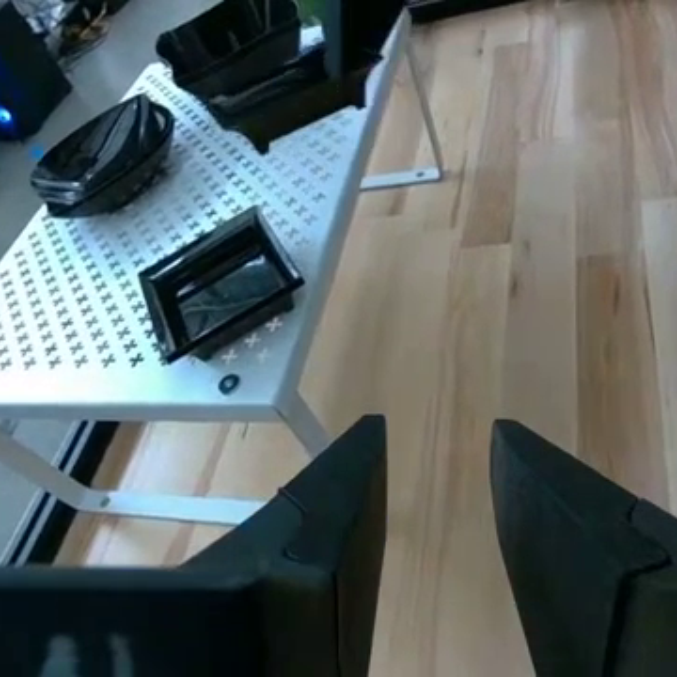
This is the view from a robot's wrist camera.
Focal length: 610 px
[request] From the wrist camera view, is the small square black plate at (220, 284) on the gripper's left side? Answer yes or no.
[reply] Yes.
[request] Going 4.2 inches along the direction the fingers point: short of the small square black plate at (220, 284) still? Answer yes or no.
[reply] Yes.
